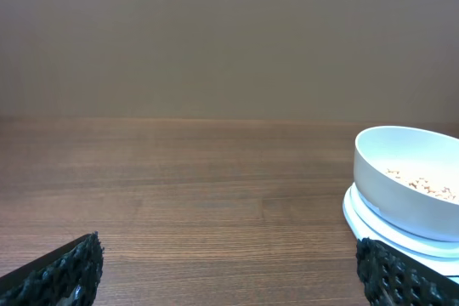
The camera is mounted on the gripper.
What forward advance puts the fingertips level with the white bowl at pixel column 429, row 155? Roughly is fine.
about 26 cm
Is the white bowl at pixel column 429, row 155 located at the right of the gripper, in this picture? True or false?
true
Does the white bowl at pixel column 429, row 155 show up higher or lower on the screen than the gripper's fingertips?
higher
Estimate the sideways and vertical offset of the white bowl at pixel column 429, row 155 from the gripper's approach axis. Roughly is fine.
26 cm right, then 9 cm down
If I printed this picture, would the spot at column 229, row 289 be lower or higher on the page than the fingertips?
lower
